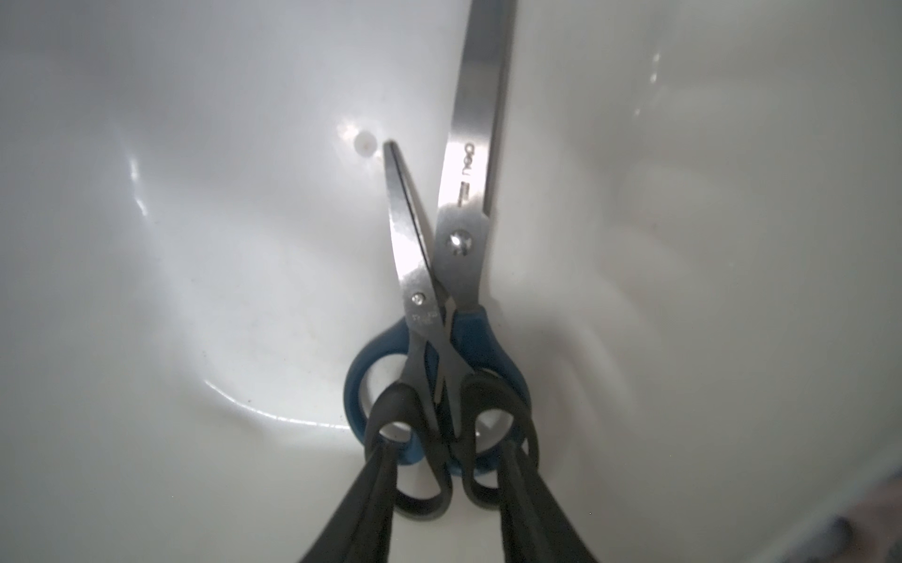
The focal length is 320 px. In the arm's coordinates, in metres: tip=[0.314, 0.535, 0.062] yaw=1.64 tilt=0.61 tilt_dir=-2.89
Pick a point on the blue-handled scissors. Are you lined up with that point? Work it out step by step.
Blue-handled scissors: pixel (462, 229)
Going straight down, the gripper lands at: (452, 447)
Error right in the picture: about 0.005 m
Error up in the picture: about 0.063 m
Picture right, in the arm's axes = (cos(yaw), sin(yaw)) = (cos(1.64), sin(1.64)) = (-0.069, 0.998)
Picture up, in the arm's axes = (-sin(yaw), cos(yaw)) = (-0.998, -0.069)
Move = error right * picture right + error up * picture up = 0.005 * (-0.069, 0.998) + 0.063 * (-0.998, -0.069) = (-0.063, 0.001) m
Target = tip + move = (0.314, 0.535) + (-0.063, 0.001) = (0.251, 0.536) m
Length of the move = sqrt((-0.063)^2 + 0.001^2) = 0.063 m
Lined up (within 0.02 m)? 0.063 >= 0.02, so no
